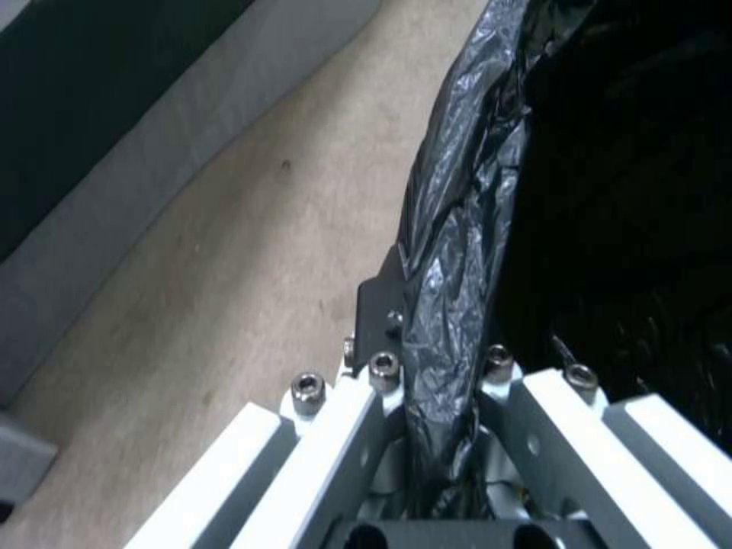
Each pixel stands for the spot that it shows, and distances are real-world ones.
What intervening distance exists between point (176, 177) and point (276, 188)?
0.173 m

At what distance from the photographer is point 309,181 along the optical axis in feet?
2.058

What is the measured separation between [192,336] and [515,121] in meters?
0.484

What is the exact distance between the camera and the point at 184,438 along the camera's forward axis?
43.6cm

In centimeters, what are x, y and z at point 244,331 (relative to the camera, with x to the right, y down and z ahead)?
(-16.1, 5.4, 49.6)

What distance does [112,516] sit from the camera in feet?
1.345

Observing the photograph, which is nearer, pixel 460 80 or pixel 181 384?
pixel 460 80

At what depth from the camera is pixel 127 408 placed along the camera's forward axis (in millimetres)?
463

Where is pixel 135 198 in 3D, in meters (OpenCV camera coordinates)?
(-0.362, -0.093, 0.582)

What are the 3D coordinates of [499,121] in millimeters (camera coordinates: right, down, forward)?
(43, -38, 119)

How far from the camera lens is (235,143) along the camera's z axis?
0.708 m

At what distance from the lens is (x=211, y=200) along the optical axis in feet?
2.073

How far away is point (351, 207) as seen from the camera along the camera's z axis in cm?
58.5

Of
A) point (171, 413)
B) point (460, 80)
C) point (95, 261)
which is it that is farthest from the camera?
point (95, 261)

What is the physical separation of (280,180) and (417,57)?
37.4cm

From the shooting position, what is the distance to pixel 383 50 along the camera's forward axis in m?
0.816

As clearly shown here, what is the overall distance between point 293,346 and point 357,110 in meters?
0.394

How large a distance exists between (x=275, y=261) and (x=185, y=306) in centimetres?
13.5

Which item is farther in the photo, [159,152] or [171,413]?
[159,152]

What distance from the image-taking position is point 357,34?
0.854 meters

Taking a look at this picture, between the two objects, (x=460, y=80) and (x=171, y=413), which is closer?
(x=460, y=80)

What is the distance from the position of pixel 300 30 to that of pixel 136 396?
0.567 m

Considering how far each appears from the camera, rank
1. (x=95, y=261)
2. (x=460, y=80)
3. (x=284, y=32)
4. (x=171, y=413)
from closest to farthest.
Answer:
(x=460, y=80) → (x=171, y=413) → (x=95, y=261) → (x=284, y=32)
